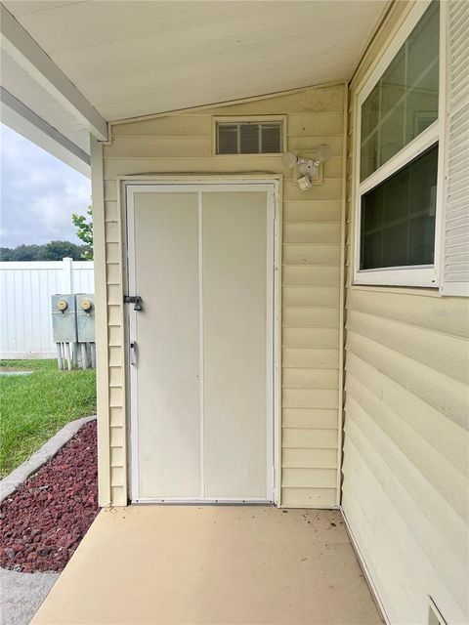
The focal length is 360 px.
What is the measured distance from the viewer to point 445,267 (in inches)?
43.8

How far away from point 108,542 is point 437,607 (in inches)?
66.9

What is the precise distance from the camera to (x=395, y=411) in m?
1.49

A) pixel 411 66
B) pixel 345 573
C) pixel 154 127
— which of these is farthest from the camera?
pixel 154 127

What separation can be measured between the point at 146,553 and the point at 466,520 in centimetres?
169

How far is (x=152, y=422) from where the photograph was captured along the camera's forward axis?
2.40 metres

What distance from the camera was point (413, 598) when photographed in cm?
131

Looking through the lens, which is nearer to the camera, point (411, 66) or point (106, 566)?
point (411, 66)

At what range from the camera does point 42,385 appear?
4648mm

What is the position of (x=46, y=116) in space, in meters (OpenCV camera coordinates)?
(-1.21, -1.26, 2.29)

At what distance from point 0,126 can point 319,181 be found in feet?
7.43

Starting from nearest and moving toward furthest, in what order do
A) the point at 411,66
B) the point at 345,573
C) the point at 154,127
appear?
the point at 411,66, the point at 345,573, the point at 154,127

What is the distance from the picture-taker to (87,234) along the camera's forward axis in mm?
9688

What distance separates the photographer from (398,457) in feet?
4.78

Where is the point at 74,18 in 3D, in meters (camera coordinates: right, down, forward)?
(-0.59, -1.09, 1.31)

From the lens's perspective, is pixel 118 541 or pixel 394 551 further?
pixel 118 541

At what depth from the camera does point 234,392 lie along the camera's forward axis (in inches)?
93.4

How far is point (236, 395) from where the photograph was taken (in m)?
2.37

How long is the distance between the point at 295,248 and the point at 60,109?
66.5 inches

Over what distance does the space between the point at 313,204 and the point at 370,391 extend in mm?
1190

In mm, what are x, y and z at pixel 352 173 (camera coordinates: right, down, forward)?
(712, -842, 2150)

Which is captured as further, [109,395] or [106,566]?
[109,395]

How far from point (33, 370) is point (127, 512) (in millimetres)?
3801
